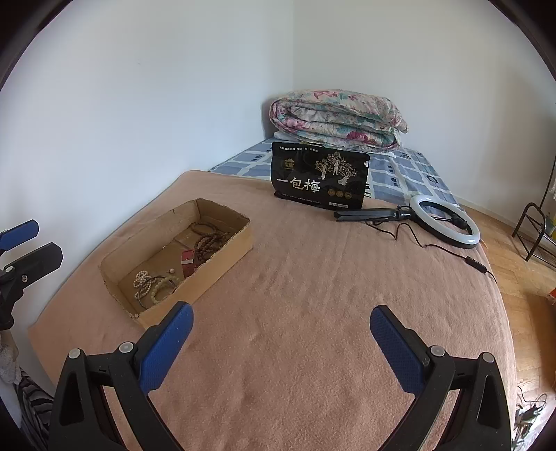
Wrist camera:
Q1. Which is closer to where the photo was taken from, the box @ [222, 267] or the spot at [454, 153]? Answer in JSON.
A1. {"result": "box @ [222, 267]"}

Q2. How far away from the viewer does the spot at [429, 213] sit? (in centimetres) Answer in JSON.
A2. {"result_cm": 53.2}

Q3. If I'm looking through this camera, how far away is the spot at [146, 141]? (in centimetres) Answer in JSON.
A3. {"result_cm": 48.1}

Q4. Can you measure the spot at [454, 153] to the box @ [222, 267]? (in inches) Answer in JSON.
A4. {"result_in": 69.0}

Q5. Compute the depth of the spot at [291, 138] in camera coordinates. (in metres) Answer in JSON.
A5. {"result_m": 1.102}

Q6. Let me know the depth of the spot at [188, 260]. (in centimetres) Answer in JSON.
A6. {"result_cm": 30.1}

